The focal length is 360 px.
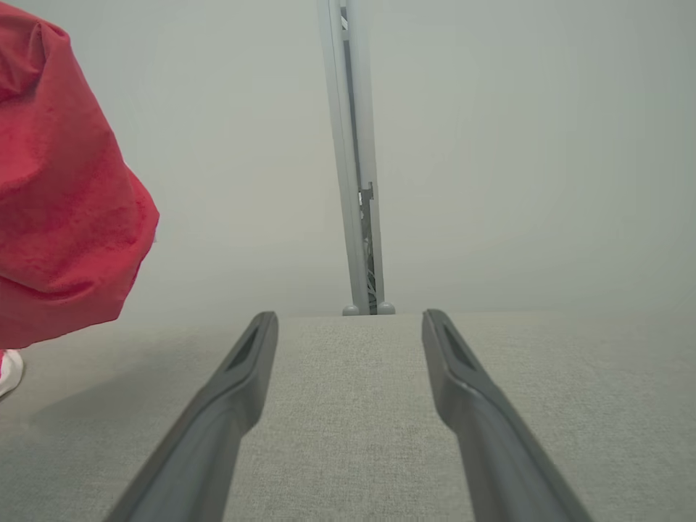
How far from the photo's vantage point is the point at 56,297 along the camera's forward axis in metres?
0.244

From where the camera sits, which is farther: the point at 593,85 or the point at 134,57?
the point at 134,57

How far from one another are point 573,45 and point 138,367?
29.89 inches

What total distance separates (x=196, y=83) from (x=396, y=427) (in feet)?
2.273

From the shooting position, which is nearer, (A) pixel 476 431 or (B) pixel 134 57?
(A) pixel 476 431

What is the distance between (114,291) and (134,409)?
123mm

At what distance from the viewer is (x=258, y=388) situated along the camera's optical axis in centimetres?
8.1

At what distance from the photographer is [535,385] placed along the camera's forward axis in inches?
11.66

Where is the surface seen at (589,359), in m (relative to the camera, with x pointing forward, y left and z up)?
(0.326, -0.225, -0.092)

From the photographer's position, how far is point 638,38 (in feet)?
1.806

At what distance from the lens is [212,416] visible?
0.067m

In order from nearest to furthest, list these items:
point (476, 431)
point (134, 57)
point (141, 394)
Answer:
point (476, 431) < point (141, 394) < point (134, 57)

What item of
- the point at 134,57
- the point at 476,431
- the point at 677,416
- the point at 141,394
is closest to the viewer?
the point at 476,431

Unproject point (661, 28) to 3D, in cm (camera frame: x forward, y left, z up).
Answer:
(54.0, -46.8, 34.8)

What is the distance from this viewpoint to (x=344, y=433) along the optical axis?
0.856 feet

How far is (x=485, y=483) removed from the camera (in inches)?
2.39

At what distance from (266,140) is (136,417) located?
53.7 cm

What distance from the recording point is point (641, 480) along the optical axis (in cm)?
20.5

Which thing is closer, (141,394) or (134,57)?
(141,394)

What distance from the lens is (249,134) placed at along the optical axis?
69.4 cm

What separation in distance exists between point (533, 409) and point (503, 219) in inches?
18.55

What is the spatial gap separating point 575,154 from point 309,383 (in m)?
0.591

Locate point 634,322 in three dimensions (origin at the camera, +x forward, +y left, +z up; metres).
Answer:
(0.391, -0.320, -0.068)
